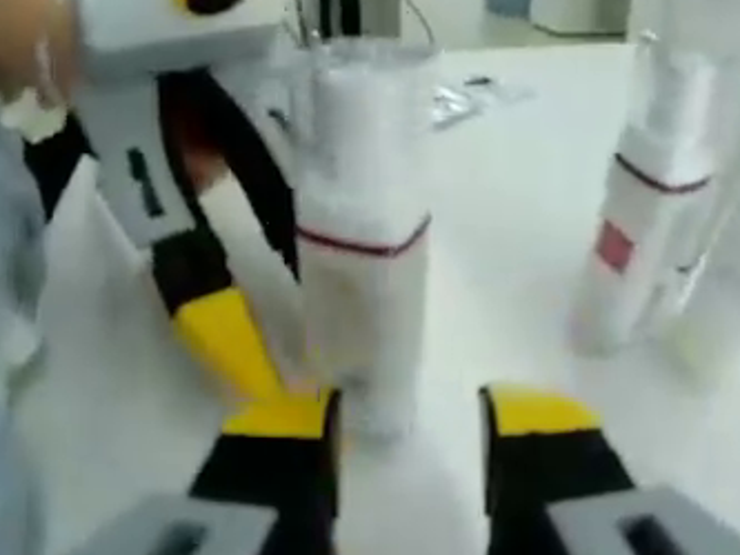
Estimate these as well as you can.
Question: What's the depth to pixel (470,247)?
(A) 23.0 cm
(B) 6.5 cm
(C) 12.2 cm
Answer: (A)

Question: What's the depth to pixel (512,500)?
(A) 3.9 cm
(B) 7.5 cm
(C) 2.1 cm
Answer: (B)

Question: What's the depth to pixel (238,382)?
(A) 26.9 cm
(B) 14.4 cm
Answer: (B)

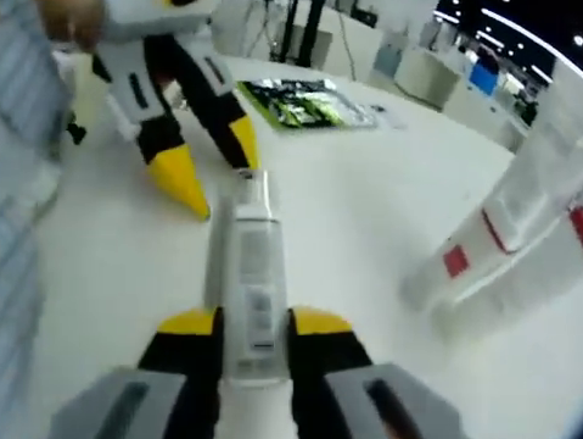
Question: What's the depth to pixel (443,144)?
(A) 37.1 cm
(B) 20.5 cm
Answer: (A)

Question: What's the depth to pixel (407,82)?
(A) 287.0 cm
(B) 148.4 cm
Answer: (A)

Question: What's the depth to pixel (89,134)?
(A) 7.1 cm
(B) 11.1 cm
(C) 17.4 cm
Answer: (C)

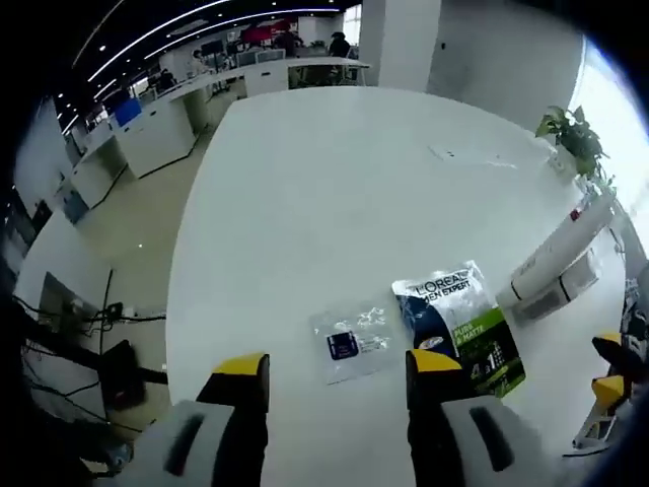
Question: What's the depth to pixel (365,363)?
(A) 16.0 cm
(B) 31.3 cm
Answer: (A)

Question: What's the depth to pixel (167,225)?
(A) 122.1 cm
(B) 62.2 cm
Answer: (A)

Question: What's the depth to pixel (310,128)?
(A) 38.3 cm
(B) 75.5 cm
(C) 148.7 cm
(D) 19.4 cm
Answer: (A)

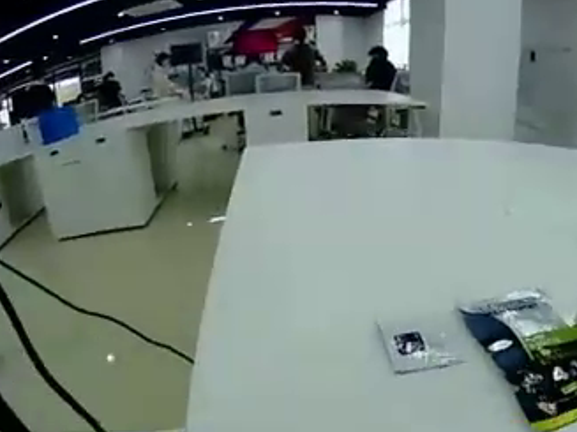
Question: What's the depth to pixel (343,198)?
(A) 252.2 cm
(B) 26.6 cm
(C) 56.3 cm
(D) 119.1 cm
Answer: (C)

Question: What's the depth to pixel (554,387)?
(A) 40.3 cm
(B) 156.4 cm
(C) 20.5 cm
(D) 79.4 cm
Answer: (C)

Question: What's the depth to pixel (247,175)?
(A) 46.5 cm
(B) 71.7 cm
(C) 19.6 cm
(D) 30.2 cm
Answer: (B)

